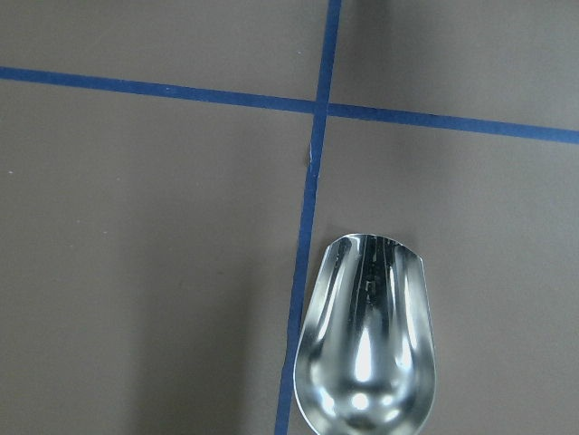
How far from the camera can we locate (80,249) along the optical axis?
331 mm

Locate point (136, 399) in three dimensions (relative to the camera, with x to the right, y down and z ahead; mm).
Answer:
(-122, 144, 329)

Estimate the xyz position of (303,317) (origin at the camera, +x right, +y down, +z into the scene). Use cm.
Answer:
(1.0, 7.9, 32.7)

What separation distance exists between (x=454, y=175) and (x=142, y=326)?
271 mm

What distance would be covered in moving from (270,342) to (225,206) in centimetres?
11.2

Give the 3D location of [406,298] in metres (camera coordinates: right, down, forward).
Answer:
(0.086, 0.061, 0.311)

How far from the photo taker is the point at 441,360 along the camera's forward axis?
0.323 meters

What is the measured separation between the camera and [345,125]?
0.326 metres

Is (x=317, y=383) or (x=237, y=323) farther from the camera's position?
(x=237, y=323)

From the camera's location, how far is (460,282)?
32.4 cm

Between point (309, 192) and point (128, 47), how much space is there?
0.185m

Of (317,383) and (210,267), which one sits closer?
(317,383)

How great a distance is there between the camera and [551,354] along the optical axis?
1.053 ft

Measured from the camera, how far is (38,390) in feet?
1.086

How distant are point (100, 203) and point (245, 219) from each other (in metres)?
0.116

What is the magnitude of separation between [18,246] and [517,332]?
1.303 feet

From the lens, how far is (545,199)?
32.2 centimetres

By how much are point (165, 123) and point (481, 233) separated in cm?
26.1

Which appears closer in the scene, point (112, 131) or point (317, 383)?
point (317, 383)

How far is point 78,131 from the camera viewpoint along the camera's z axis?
0.332 m

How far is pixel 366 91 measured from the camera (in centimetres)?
32.7
